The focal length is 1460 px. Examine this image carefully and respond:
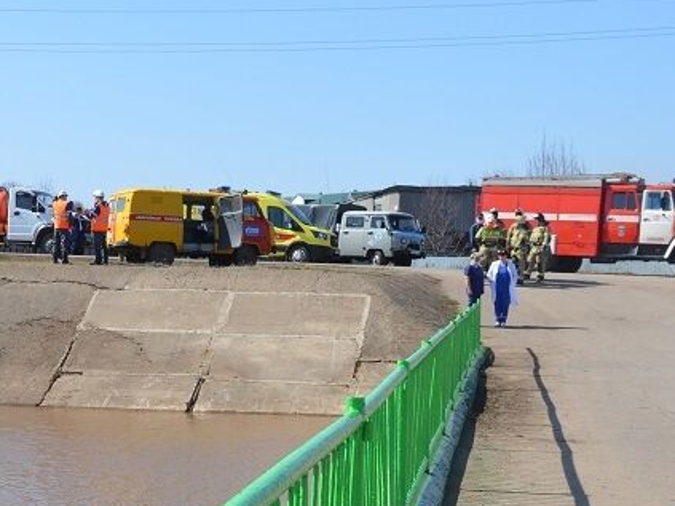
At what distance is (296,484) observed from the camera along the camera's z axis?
4537 millimetres

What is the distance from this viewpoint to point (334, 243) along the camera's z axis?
44.8 metres

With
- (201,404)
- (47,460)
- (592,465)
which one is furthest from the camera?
(201,404)

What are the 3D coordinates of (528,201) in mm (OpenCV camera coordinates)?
(5298, -1396, 42147)

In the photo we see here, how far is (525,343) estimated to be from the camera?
25.7 meters

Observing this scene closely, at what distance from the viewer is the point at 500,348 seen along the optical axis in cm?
2479

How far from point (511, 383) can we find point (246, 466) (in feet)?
16.2

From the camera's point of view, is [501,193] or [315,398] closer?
[315,398]

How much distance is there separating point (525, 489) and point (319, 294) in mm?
15285

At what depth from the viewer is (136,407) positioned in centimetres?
2292

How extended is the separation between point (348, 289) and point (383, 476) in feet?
67.4

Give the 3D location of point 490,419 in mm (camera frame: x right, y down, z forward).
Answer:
(1782, 1951, 17402)

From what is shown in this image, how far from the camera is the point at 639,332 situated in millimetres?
28071

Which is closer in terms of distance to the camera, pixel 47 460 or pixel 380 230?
pixel 47 460

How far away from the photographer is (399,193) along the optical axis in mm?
77736

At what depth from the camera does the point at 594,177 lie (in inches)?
1654

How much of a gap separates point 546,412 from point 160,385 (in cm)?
777

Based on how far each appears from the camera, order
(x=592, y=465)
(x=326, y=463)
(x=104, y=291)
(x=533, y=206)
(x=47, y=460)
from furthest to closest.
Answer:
(x=533, y=206), (x=104, y=291), (x=47, y=460), (x=592, y=465), (x=326, y=463)

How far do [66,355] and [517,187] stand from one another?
20.3 m

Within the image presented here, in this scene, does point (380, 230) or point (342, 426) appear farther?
point (380, 230)

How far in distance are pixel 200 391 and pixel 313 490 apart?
60.7 feet

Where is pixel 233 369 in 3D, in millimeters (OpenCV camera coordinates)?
(-1702, 1919, 24077)

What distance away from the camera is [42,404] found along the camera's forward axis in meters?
23.1
